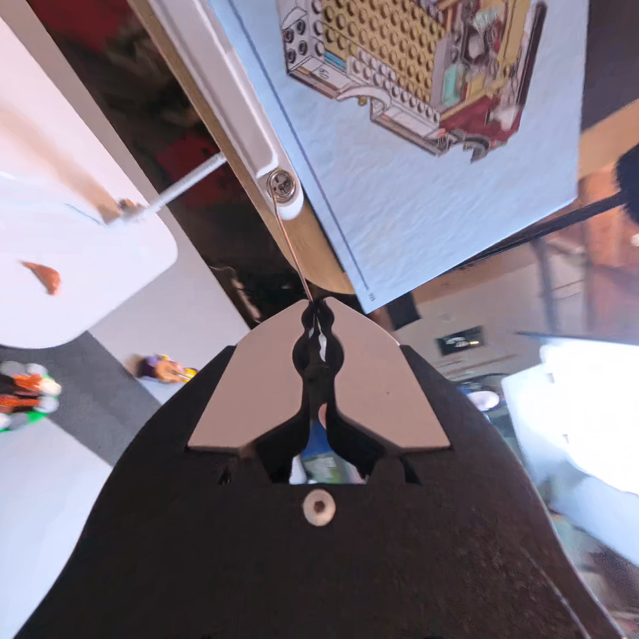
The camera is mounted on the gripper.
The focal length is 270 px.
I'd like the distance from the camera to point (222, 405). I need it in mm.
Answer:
~74 mm
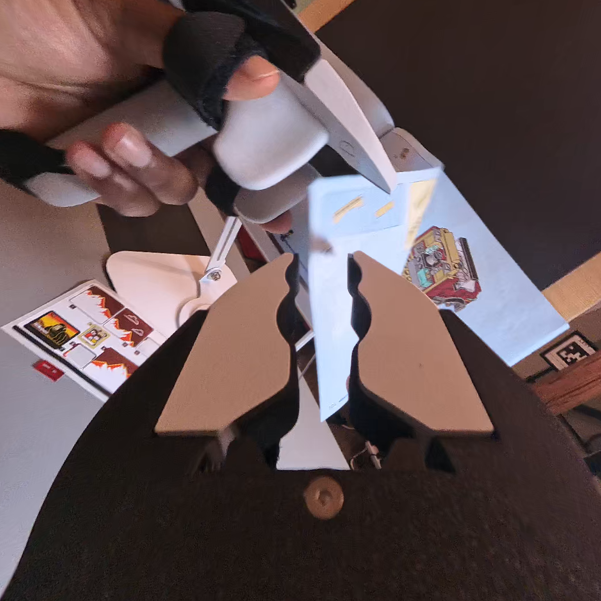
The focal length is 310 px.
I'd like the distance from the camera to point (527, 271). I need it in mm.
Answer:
~201 mm
